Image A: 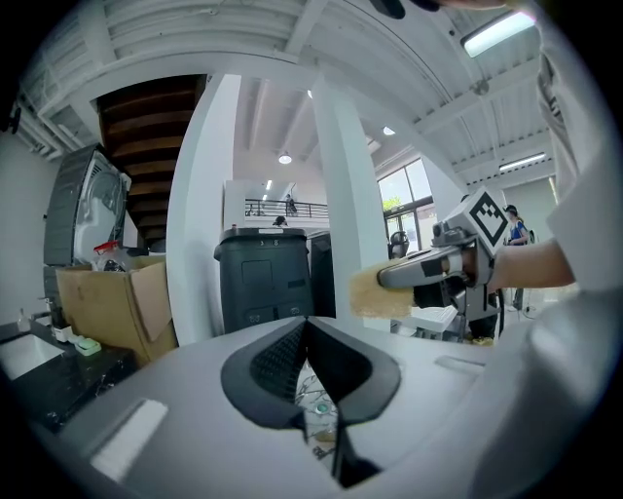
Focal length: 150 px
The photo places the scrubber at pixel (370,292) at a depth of 18.2 centimeters.
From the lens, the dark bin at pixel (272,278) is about 78.8 centimeters away.
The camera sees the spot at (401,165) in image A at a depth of 504.6 centimeters.
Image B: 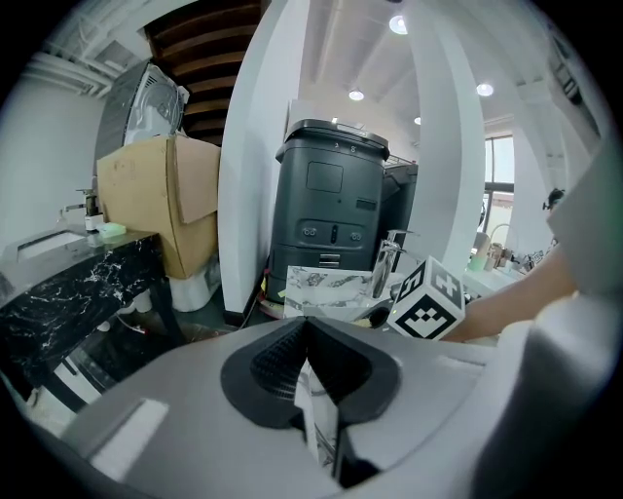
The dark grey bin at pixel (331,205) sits 64.8 centimeters from the camera.
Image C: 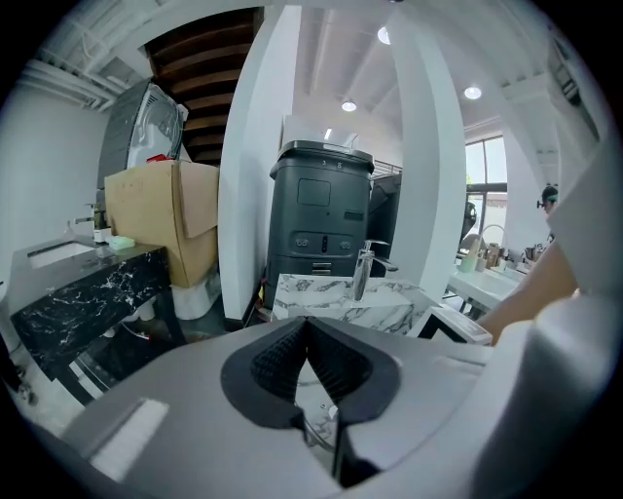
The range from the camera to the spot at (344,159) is 65.3 centimeters.
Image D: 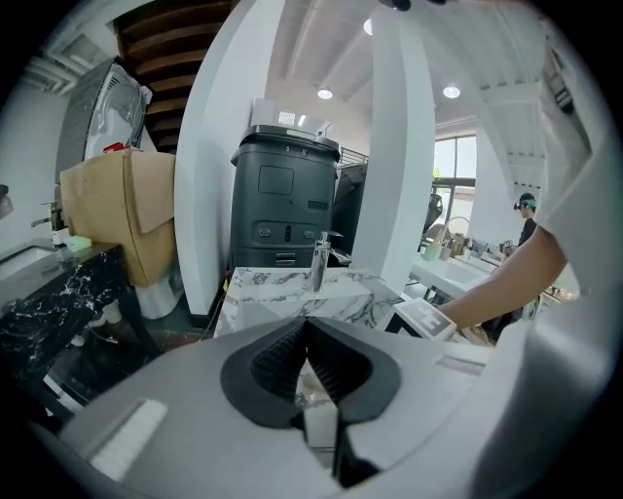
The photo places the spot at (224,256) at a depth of 99.7 centimeters.
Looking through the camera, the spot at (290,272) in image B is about 34.7 centimeters away.
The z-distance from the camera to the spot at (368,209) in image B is 68.5 centimeters.
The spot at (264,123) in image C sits 76.2 centimeters from the camera.
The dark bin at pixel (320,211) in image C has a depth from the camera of 71.0 centimeters.
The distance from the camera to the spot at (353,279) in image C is 39.4 centimeters.
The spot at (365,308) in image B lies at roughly 31.4 centimeters from the camera.
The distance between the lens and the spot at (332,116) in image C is 408.4 centimeters.
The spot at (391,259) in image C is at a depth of 71.5 centimeters.
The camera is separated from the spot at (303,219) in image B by 66.1 centimeters.
